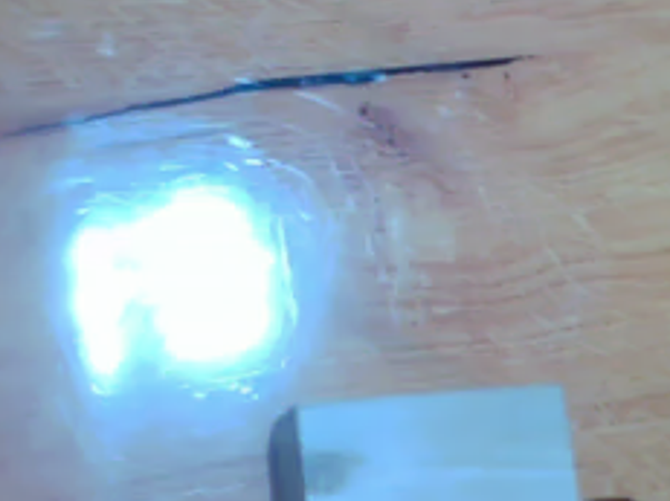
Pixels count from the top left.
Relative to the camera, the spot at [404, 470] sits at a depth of 24.5 cm.
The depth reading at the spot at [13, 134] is 29.4 cm.
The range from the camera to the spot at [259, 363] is 29.3 cm.
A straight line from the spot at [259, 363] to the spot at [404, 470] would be 5.9 cm long.
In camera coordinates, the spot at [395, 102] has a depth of 30.7 cm.
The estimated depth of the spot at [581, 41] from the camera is 31.4 cm.
